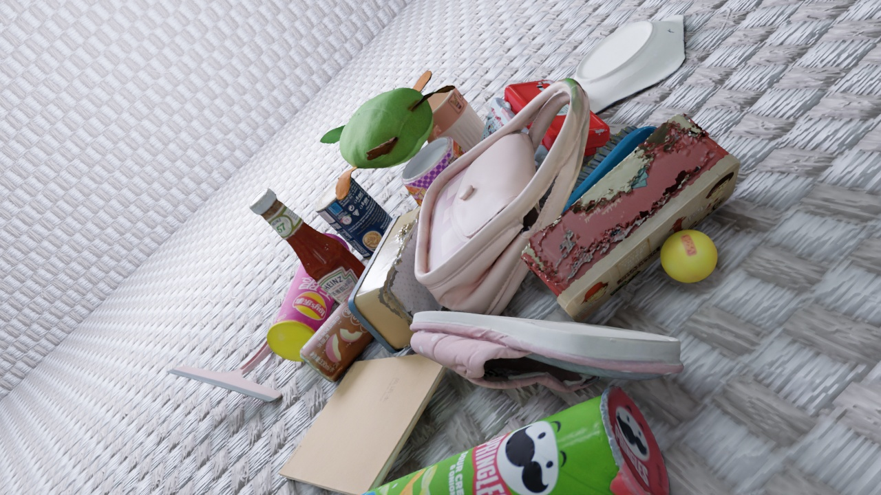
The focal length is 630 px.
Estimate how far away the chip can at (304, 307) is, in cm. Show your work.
Opposite edges: (317, 283), (282, 358)
Actual size across the view ≈ 11.9 cm
Size in the image = sqrt((317 - 282)^2 + (358 - 283)^2) = 83 px
Distance from the camera = focal length * actual size / size in the image = 630 * 11.9 / 83 = 90.3 cm
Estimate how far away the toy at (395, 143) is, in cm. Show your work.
Opposite edges: (336, 198), (452, 86)
Actual size across the view ≈ 22.2 cm
Size in the image = sqrt((452 - 336)^2 + (198 - 86)^2) = 161 px
Distance from the camera = focal length * actual size / size in the image = 630 * 22.2 / 161 = 86.9 cm
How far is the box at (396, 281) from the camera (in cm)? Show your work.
Opposite edges: (418, 207), (393, 352)
Actual size across the view ≈ 16.4 cm
Size in the image = sqrt((418 - 393)^2 + (352 - 207)^2) = 147 px
Distance from the camera = focal length * actual size / size in the image = 630 * 16.4 / 147 = 70.3 cm
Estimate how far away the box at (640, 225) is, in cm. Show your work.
Opposite edges: (549, 289), (716, 142)
Actual size across the view ≈ 17.8 cm
Size in the image = sqrt((716 - 549)^2 + (289 - 142)^2) = 222 px
Distance from the camera = focal length * actual size / size in the image = 630 * 17.8 / 222 = 50.5 cm
